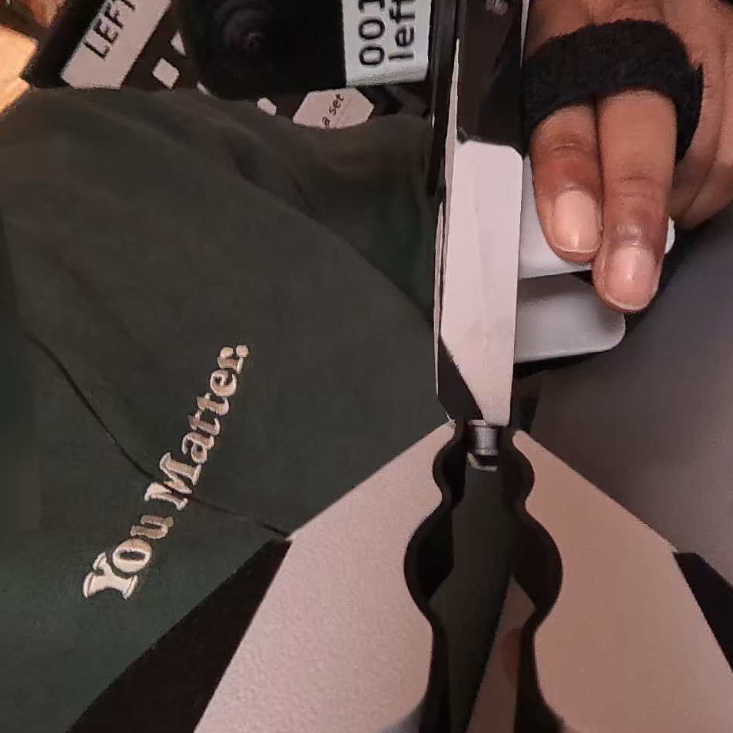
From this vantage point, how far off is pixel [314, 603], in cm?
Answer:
8.2 cm
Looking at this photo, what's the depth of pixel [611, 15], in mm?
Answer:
174 mm
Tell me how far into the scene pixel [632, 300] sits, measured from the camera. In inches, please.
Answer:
5.6 in
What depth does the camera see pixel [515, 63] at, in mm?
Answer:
162 mm
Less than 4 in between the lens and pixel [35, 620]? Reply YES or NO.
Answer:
NO
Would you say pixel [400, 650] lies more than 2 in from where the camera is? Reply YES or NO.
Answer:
YES
